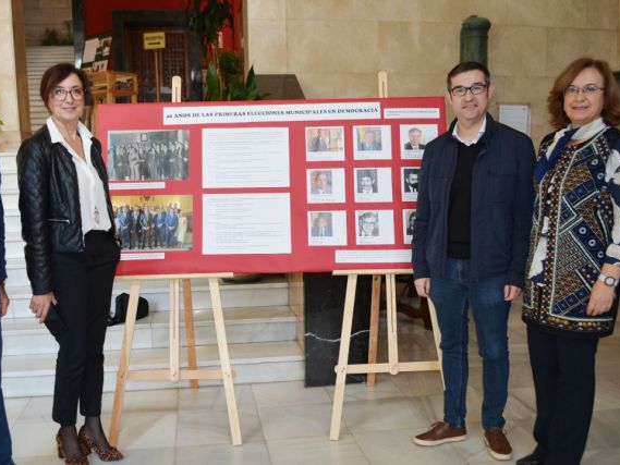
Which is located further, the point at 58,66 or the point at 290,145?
the point at 290,145

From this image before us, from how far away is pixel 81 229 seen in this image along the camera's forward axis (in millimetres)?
2317

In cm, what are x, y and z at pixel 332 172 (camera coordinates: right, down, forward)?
(11, -29, 287)

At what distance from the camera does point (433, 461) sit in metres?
2.71

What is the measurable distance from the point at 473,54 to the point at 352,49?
1.20 metres

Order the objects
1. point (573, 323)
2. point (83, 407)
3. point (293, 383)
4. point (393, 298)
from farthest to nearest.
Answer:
1. point (293, 383)
2. point (393, 298)
3. point (83, 407)
4. point (573, 323)

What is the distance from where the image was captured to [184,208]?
2793 mm

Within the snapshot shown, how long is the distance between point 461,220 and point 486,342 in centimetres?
55

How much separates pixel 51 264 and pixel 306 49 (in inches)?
163

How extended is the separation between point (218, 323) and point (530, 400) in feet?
6.02

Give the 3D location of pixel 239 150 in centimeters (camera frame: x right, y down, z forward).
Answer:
(-34, -39, 283)

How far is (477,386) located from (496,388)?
0.99m

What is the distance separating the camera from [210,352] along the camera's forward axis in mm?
3789

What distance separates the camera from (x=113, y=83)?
6.78m

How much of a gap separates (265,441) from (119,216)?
1306mm

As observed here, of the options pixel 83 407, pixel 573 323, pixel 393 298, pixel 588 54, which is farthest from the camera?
pixel 588 54

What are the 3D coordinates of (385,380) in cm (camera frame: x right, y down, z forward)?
(47, 92, 372)

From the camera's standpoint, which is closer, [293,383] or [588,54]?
[293,383]

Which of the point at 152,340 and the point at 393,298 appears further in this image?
the point at 152,340

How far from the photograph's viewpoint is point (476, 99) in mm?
2478

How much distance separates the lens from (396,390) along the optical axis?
3.55 meters

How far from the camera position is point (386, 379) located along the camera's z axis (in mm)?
3732

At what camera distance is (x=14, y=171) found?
499cm
